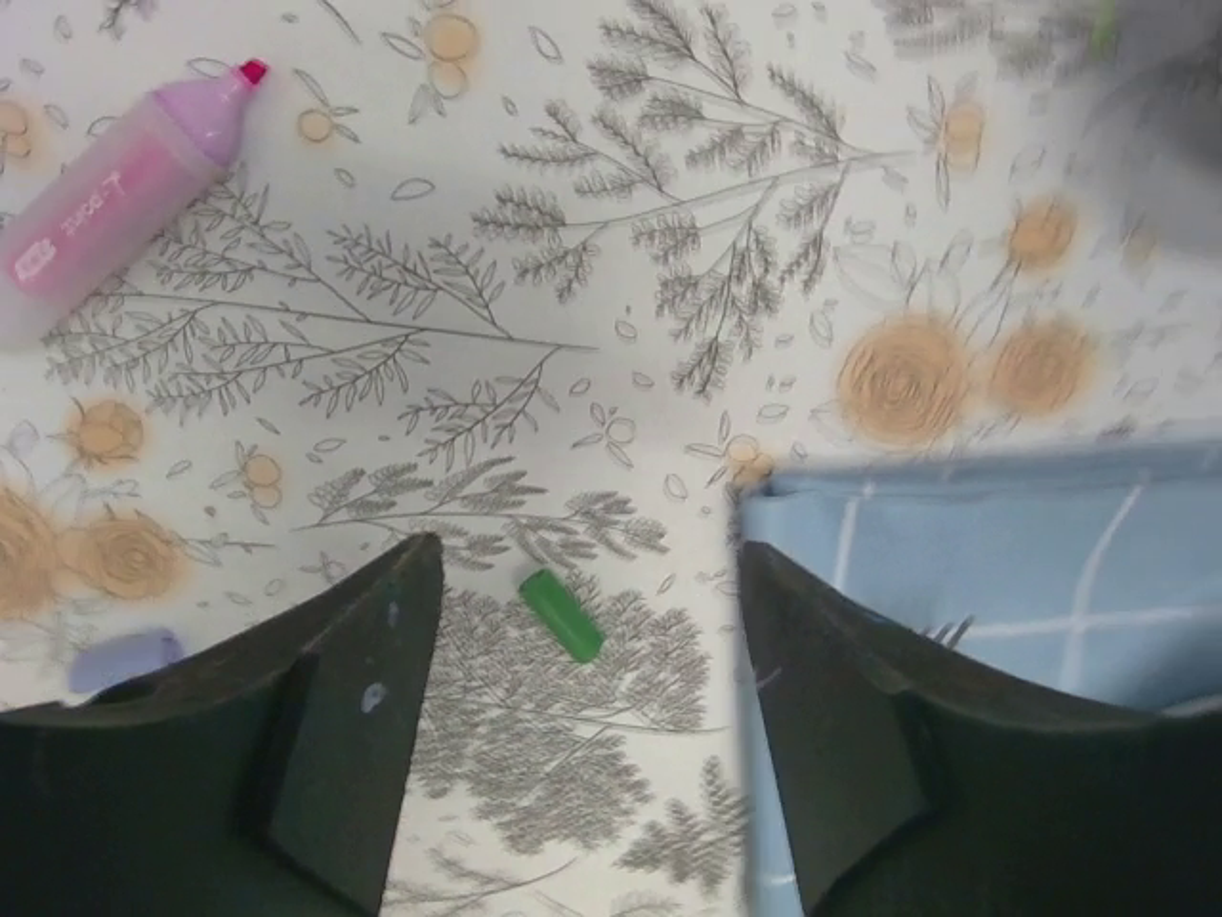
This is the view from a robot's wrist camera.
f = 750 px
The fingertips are 7.6 centimeters off the work surface.
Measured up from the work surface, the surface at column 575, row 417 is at 0.0 centimeters.
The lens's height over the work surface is 21.5 centimeters.
